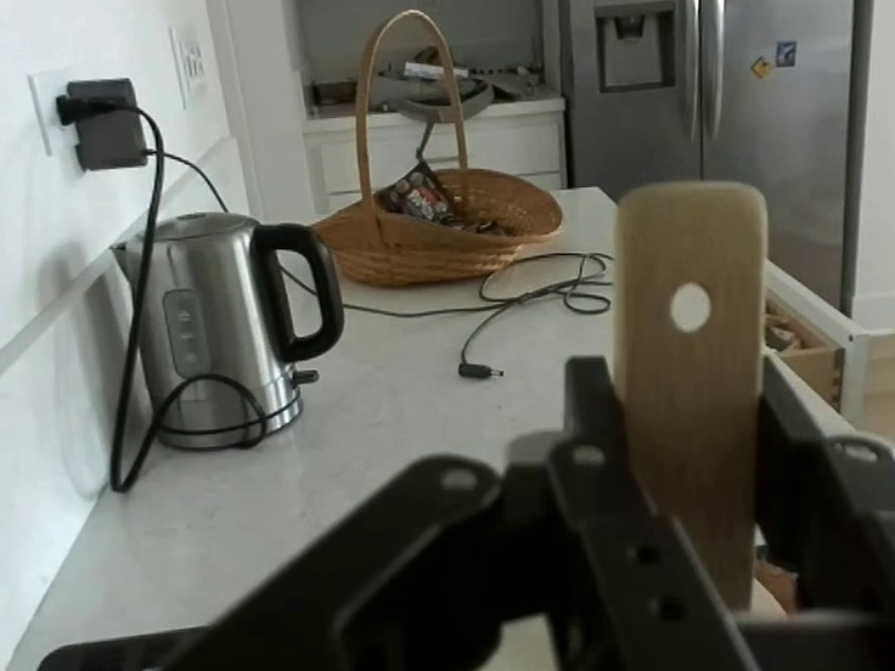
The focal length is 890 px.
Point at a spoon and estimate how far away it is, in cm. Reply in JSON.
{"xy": [692, 401], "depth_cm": 14.4}
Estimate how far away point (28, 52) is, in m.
0.741
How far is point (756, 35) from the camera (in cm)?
269.5
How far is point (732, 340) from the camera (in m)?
0.142
